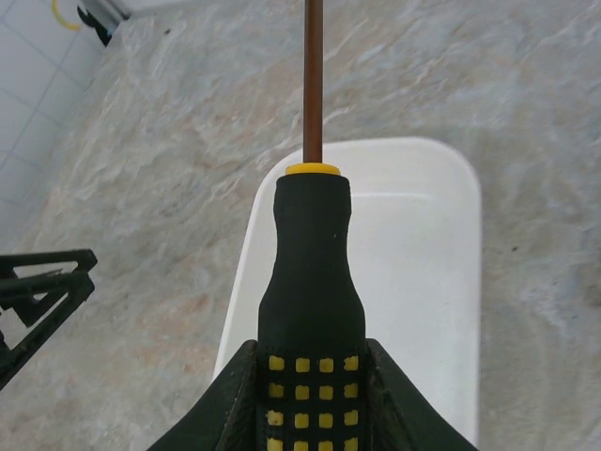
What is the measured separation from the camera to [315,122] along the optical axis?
91 mm

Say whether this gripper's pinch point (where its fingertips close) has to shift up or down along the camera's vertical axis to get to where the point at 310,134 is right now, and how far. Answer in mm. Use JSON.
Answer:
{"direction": "up", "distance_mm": 57}

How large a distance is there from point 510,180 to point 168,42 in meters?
0.530

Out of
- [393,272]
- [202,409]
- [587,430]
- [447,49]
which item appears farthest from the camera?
[447,49]

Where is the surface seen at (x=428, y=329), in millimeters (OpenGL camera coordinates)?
(90, -75, -265)

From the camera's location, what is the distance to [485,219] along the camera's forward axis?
281mm

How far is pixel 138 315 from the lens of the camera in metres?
0.382

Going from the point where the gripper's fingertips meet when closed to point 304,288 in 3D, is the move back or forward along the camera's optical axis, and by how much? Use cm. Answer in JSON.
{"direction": "back", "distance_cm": 1.8}

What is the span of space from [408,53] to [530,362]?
30.2cm

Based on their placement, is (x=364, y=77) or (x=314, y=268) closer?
(x=314, y=268)

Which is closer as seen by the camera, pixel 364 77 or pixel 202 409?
pixel 202 409

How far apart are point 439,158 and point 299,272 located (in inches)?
8.01

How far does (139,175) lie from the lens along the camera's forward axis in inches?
18.50

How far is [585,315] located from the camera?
0.769 ft

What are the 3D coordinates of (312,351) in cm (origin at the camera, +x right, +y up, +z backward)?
(0.2, -2.5, -7.4)

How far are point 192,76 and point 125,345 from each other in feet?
1.170

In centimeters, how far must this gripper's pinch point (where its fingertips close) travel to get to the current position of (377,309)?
20.0

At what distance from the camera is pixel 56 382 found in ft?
1.283

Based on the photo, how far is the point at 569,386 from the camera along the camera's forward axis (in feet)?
0.735

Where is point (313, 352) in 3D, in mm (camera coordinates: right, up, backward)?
(2, -25, -74)

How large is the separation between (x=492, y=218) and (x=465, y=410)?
13.9cm

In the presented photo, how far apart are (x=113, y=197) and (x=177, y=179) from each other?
0.340 ft

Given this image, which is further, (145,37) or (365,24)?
(145,37)

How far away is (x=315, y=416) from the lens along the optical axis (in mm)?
71

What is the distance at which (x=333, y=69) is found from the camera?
40.6cm

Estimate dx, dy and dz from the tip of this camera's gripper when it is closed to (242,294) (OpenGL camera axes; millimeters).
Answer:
(-47, -16, -176)

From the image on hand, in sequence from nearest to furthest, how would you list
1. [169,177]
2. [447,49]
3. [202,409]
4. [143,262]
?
[202,409]
[447,49]
[143,262]
[169,177]
